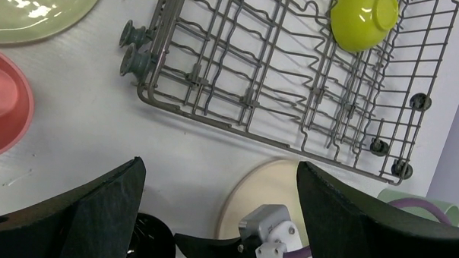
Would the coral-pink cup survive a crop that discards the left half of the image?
No
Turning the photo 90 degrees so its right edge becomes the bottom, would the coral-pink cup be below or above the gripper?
Above
